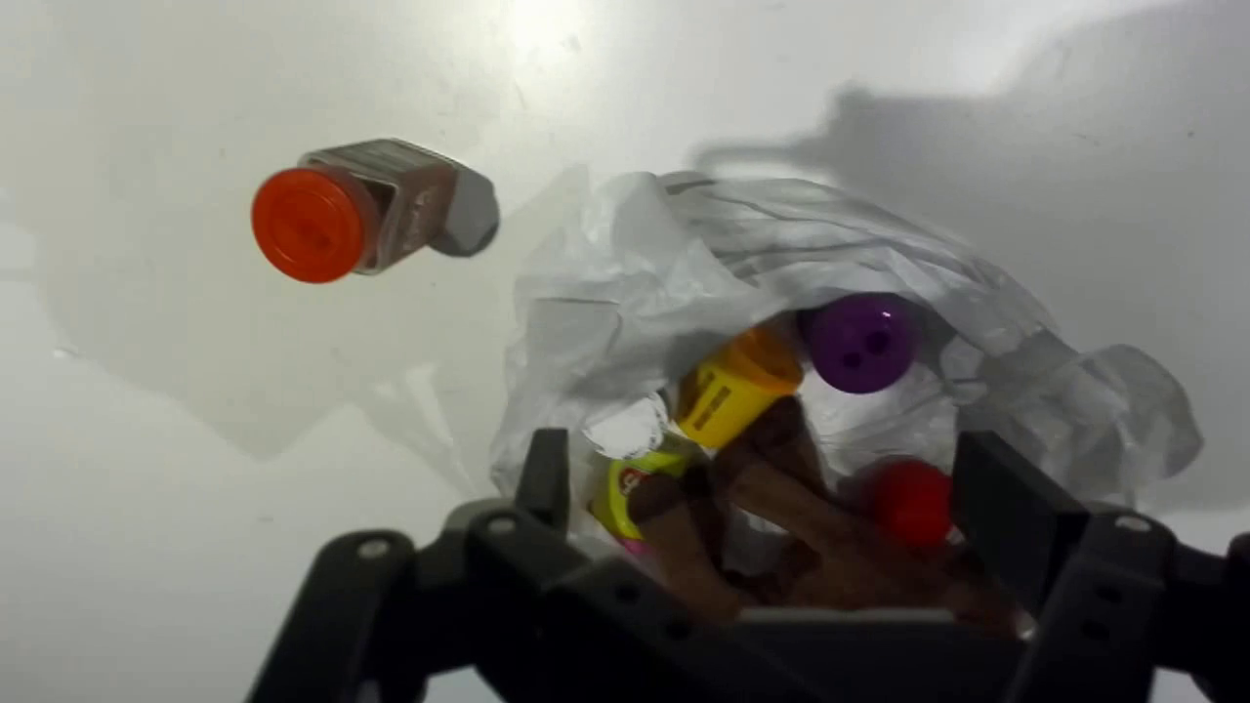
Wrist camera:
(1) Which of the orange lid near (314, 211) or the yellow cup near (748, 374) survives longer if the picture is cropped upward from its bottom?
Solution: the orange lid
(2) In standard pixel coordinates, does the orange lid have a smaller x-coordinate than the yellow cup?
Solution: yes
(3) Suppose the image is rotated 180 degrees. Which of the purple disc or the orange lid would end up nearer the top edge?
Solution: the purple disc
(4) Imagine showing someone this image flipped left-to-right; which object would they see farther right, the purple disc or the orange lid?
Solution: the orange lid
(5) Does the purple disc fall inside the right half of the frame?
Solution: yes
